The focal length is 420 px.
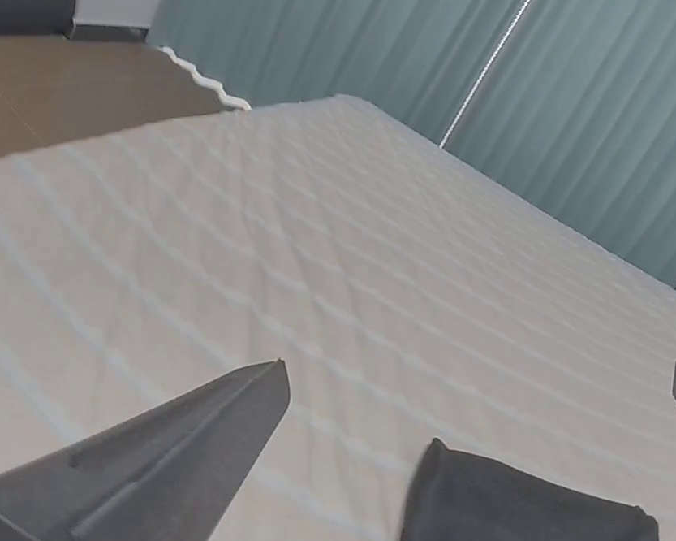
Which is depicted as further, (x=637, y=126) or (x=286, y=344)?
(x=637, y=126)

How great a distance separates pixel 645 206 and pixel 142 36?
8.665ft

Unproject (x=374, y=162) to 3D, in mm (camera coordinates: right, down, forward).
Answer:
(84, -265, 1026)

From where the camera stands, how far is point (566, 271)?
990mm

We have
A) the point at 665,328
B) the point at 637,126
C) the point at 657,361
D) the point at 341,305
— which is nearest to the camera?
the point at 341,305

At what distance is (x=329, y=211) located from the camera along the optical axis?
742 millimetres

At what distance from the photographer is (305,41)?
5.690 feet

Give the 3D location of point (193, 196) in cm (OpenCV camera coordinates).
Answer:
(-20.8, -9.7, 60.8)

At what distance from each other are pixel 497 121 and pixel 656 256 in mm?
976

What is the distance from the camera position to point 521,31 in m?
1.352

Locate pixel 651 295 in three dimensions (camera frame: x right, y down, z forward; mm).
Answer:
(969, 130, 1107)

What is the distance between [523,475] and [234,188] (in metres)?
0.554

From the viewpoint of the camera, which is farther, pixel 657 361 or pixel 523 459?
pixel 657 361

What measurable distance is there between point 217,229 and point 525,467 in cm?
48.1

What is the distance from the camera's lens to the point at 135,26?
1.936 meters

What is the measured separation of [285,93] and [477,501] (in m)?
1.867

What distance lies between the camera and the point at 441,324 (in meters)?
0.624

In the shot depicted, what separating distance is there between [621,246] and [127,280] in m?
1.844

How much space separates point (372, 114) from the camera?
4.443 feet

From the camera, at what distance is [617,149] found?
140.7 cm

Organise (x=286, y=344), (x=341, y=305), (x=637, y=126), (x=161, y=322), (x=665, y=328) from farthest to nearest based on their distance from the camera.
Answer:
(x=637, y=126) > (x=665, y=328) > (x=341, y=305) > (x=286, y=344) > (x=161, y=322)

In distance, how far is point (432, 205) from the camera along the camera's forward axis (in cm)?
97.0

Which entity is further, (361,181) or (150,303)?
(361,181)
